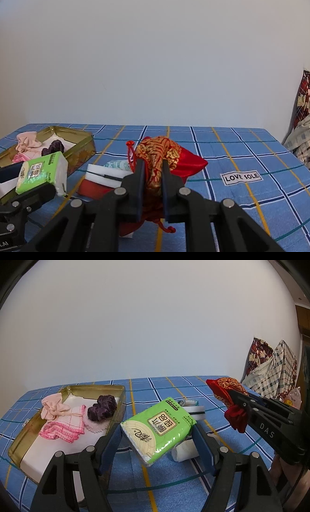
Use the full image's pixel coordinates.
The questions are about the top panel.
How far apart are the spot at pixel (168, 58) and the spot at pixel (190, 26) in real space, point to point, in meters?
Looks like 0.134 meters.
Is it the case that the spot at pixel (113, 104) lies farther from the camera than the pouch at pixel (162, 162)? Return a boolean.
True
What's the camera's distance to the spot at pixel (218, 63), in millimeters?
The camera is 395 millimeters from the spot at pixel (218, 63).
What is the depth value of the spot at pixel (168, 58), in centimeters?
Depth: 41.0 centimeters.
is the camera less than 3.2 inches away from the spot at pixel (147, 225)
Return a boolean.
False
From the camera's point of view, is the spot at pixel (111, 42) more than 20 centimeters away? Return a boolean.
True
